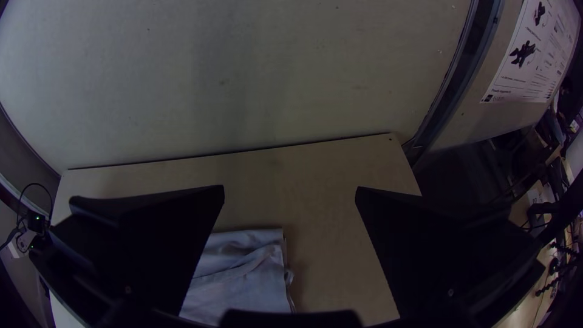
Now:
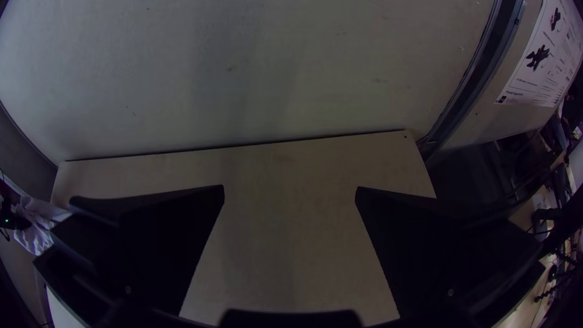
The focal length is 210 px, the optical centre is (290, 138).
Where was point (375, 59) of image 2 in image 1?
[355, 68]
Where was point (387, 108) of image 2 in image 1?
[372, 113]
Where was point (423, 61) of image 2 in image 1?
[402, 68]
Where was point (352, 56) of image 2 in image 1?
[334, 67]
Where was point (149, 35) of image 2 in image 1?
[153, 52]
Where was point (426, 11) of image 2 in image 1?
[401, 21]
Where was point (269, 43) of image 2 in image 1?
[260, 59]
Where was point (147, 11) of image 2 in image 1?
[151, 31]
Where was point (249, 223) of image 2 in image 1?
[246, 221]
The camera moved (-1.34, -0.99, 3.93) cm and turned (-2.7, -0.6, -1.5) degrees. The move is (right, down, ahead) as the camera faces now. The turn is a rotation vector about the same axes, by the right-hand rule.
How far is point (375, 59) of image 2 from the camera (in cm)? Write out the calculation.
In image 1: (355, 68)
Lens distortion: too large to triangulate
Depth by eye ≈ 31.1 cm
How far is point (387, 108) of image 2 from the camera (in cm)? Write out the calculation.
In image 1: (372, 113)
Lens distortion: too large to triangulate
Depth by eye ≈ 41.2 cm
